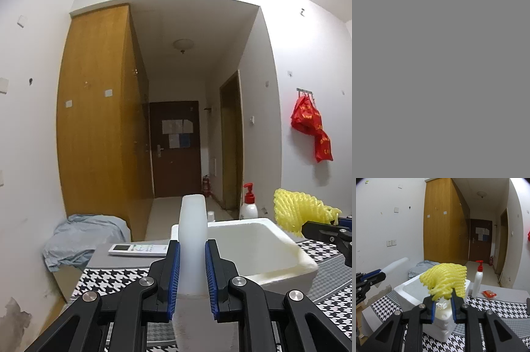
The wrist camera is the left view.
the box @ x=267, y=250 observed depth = 0.3 meters.
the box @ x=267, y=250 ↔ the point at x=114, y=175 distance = 1.3 meters.
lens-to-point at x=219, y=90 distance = 2.8 meters.
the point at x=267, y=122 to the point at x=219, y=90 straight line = 1.6 meters.
